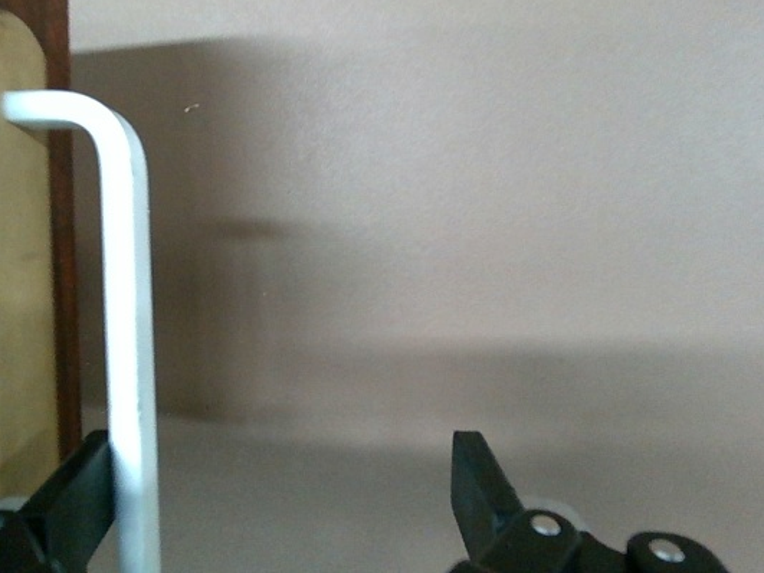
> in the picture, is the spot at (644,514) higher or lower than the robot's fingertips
lower
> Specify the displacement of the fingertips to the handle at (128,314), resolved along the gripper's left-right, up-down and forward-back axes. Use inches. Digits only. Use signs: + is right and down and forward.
-1.5, -1.8, -1.0
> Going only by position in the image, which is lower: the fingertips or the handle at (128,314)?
the fingertips
